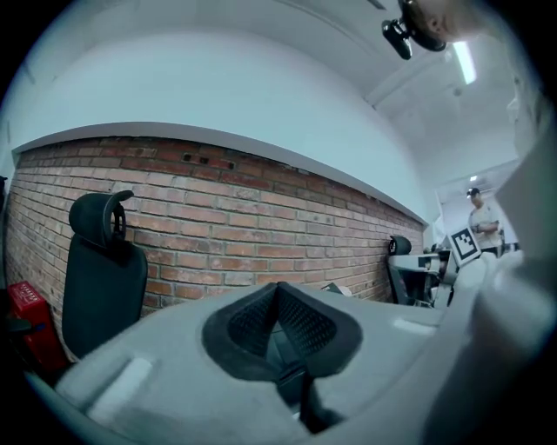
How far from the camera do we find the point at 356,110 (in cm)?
88.9

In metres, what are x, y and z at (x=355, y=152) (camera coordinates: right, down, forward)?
(0.480, -0.421, 0.692)

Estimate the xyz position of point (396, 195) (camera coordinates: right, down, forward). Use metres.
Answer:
(0.970, -0.200, 0.853)

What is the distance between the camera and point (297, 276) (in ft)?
1.884

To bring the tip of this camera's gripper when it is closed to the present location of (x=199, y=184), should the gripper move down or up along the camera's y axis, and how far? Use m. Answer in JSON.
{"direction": "up", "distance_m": 0.197}

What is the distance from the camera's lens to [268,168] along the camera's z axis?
0.599 metres

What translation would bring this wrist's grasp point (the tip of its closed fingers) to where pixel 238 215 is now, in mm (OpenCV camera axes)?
(-169, -74, 406)

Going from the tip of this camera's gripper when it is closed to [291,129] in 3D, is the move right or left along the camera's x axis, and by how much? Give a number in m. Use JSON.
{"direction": "right", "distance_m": 0.050}

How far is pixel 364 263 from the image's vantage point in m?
0.774

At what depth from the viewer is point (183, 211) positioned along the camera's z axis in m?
0.435

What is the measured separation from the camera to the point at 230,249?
484 millimetres

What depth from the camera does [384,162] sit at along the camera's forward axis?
2.874ft

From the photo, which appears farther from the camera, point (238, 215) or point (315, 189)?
point (315, 189)

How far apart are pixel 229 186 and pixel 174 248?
323mm

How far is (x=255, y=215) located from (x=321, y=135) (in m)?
0.529

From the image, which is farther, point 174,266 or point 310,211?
point 310,211

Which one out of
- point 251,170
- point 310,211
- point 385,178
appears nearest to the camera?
point 251,170

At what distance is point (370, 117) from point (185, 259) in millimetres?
1908

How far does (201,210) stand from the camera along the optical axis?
463mm

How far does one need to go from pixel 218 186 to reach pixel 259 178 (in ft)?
0.599

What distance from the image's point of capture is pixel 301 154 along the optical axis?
512 mm

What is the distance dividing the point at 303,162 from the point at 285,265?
471 mm

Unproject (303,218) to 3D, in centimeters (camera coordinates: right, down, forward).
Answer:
(12.3, -0.8, 63.2)

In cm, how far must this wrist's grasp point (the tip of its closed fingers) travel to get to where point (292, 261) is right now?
48.9

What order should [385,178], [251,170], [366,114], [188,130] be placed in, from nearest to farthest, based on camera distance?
[188,130] < [251,170] < [385,178] < [366,114]

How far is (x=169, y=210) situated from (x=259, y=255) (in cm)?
40.0

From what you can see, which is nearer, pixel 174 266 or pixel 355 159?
pixel 174 266
